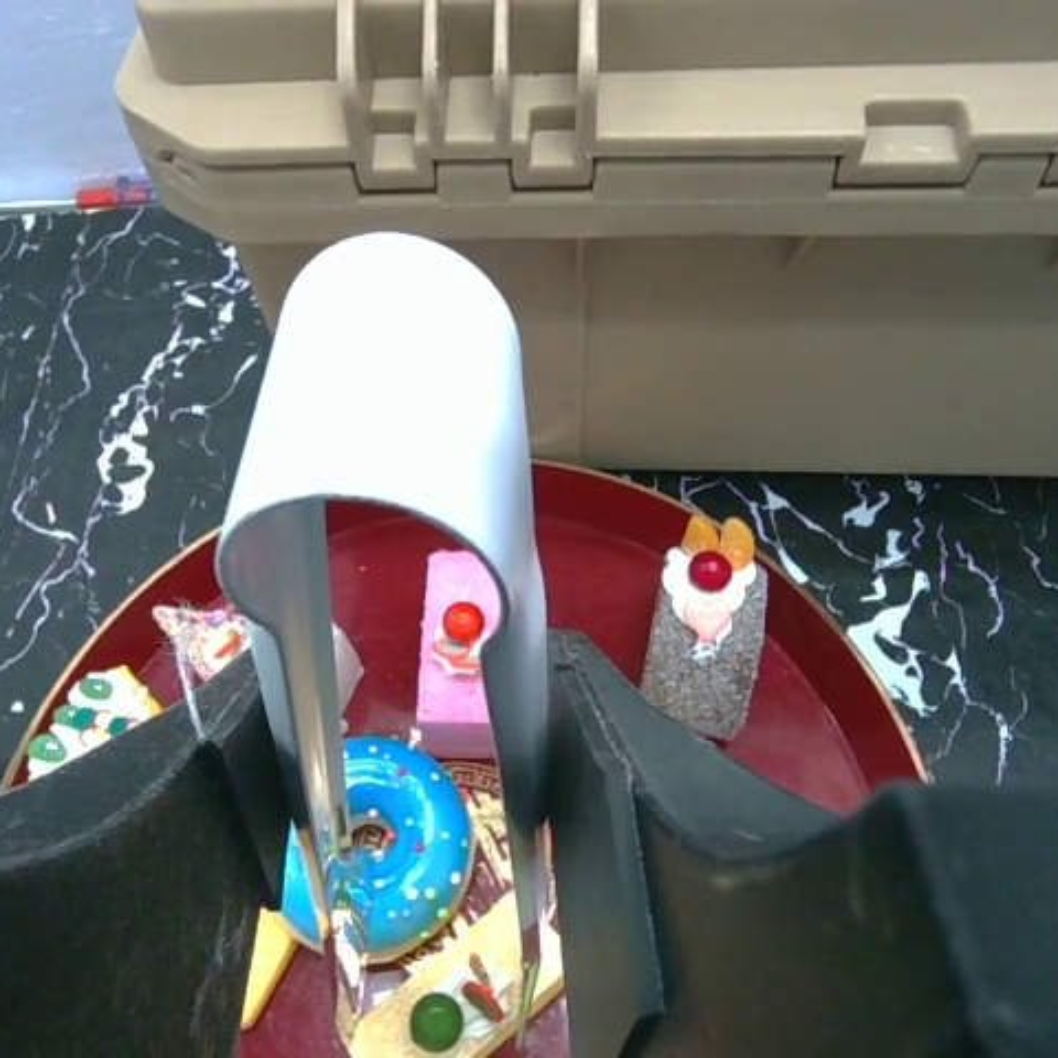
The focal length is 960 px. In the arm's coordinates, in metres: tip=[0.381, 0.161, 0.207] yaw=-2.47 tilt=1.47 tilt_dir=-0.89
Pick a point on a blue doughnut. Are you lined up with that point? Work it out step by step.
Blue doughnut: pixel (402, 787)
Going straight down, the gripper lands at: (495, 897)
Error right in the image ~ -0.028 m
Error up in the image ~ 0.035 m
Image right, in the arm's axes = (cos(yaw), sin(yaw)) = (cos(-2.47), sin(-2.47)) = (-0.783, -0.622)
Image up, in the arm's axes = (-sin(yaw), cos(yaw)) = (0.622, -0.783)
Move = error right * image right + error up * image up = -0.028 * (-0.783, -0.622) + 0.035 * (0.622, -0.783) = (0.044, -0.010) m
Goal = tip + move = (0.381, 0.161) + (0.044, -0.010) = (0.425, 0.151) m
Length of the move = sqrt(0.044**2 + (-0.010)**2) = 0.045 m
Lined up (within 0.02 m)? 0.045 >= 0.02, so no
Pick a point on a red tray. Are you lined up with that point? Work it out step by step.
Red tray: pixel (823, 743)
Going straight down, the gripper lands at: (495, 897)
Error right in the image ~ 0.113 m
Error up in the image ~ 0.055 m
Image right, in the arm's axes = (cos(yaw), sin(yaw)) = (cos(-2.47), sin(-2.47)) = (-0.783, -0.622)
Image up, in the arm's axes = (-sin(yaw), cos(yaw)) = (0.622, -0.783)
Move = error right * image right + error up * image up = 0.113 * (-0.783, -0.622) + 0.055 * (0.622, -0.783) = (-0.054, -0.113) m
Goal = tip + move = (0.381, 0.161) + (-0.054, -0.113) = (0.327, 0.048) m
Length of the move = sqrt((-0.054)**2 + (-0.113)**2) = 0.125 m
Lined up (within 0.02 m)? 0.125 >= 0.02, so no
